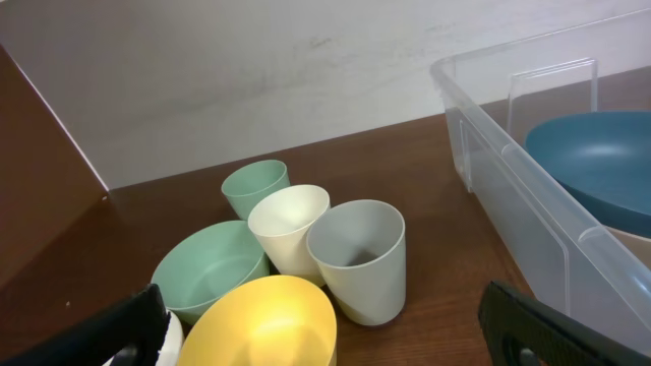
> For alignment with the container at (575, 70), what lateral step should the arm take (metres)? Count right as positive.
0.295
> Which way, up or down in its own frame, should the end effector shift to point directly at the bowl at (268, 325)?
down
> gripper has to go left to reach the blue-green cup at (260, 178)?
Yes
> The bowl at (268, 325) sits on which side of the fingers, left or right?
left
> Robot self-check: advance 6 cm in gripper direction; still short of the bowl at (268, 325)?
Yes
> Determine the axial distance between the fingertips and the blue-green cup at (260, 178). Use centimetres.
30.0
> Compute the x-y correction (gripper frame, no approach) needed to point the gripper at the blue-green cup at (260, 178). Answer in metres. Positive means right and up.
-0.082, -0.103
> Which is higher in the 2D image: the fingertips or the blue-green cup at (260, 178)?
The blue-green cup at (260, 178)
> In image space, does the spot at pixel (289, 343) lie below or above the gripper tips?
Below
